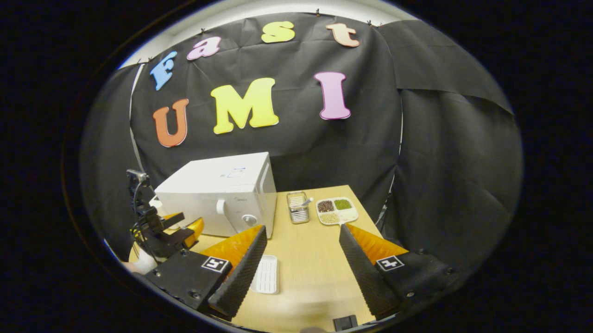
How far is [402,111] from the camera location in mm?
679

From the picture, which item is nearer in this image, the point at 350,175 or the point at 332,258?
the point at 332,258

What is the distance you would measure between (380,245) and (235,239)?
0.118 m

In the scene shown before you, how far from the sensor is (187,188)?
0.372m

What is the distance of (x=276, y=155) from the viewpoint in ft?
2.626

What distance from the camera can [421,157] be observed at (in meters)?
0.605

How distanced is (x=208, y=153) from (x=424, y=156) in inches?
47.92

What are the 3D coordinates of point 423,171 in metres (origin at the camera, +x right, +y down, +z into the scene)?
(0.700, 0.011, 0.609)

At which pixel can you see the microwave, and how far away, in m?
(222,196), 0.362 m

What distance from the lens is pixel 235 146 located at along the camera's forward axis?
762 millimetres

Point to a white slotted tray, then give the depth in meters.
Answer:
(266, 274), 0.320 meters

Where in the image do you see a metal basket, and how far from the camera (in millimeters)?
(298, 214), 551 millimeters

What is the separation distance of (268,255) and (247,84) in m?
0.882

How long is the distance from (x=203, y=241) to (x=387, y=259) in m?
0.617

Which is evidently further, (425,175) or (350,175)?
(350,175)

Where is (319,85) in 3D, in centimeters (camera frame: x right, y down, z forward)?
(11.3, -50.1, 65.4)

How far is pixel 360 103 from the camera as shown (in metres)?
0.692

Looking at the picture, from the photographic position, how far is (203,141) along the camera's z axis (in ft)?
2.349

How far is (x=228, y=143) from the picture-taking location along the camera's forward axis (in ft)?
2.457
